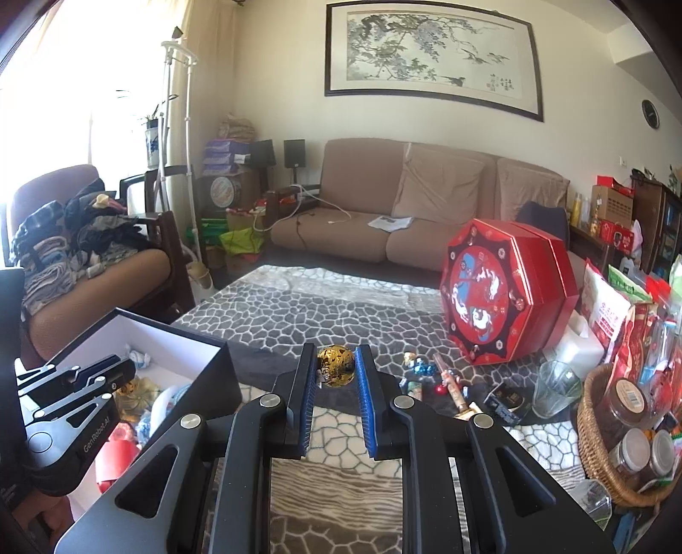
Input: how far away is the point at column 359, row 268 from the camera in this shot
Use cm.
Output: 125.7 centimetres
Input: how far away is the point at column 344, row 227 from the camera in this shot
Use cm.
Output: 126.8 centimetres
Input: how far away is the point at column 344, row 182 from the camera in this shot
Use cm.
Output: 167.2 centimetres
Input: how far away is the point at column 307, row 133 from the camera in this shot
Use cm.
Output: 180.1 centimetres
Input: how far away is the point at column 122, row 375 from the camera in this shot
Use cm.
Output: 14.2 centimetres
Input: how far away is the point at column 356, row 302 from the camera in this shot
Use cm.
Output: 64.8 centimetres
